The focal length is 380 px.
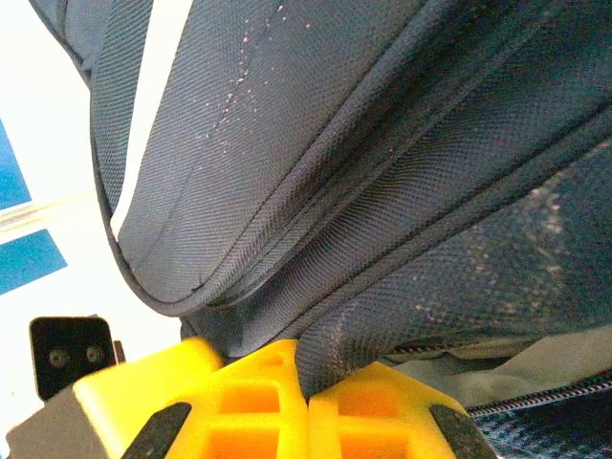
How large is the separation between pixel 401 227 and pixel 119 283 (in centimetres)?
78.8

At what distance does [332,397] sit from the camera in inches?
2.62

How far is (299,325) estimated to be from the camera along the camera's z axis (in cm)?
8.7

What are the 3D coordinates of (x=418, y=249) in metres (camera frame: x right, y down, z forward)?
(0.020, 0.004, 0.065)

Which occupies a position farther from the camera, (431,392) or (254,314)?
(254,314)

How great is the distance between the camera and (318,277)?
81 millimetres

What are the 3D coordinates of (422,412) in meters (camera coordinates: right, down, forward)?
(0.020, 0.030, 0.061)

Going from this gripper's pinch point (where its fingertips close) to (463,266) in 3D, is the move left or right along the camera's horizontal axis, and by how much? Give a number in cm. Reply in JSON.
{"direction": "right", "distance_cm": 2.3}

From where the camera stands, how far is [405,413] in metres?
0.061

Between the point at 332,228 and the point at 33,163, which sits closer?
the point at 332,228

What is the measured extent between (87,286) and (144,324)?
13.4cm

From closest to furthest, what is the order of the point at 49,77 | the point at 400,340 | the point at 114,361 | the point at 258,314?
the point at 400,340, the point at 258,314, the point at 114,361, the point at 49,77

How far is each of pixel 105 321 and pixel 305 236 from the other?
0.176 meters

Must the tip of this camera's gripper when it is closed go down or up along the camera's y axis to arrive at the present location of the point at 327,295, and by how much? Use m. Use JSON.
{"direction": "up", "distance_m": 0.020}

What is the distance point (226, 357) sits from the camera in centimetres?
12.0

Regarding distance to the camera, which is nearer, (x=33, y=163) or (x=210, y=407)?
(x=210, y=407)

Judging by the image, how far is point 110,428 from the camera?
10.0 cm

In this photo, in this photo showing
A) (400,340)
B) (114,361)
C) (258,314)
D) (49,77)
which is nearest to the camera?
(400,340)

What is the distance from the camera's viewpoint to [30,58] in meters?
0.498

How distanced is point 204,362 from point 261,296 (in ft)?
0.122

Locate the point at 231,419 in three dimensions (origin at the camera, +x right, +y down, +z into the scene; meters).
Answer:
(-0.011, 0.031, 0.059)

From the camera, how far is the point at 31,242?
721mm

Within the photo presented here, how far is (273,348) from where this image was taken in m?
0.086

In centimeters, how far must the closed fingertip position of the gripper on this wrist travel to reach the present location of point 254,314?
2.0

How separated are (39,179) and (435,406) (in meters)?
0.812

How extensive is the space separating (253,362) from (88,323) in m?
0.160

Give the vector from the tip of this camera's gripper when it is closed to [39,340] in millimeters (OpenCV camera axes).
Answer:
(-127, 19, 82)
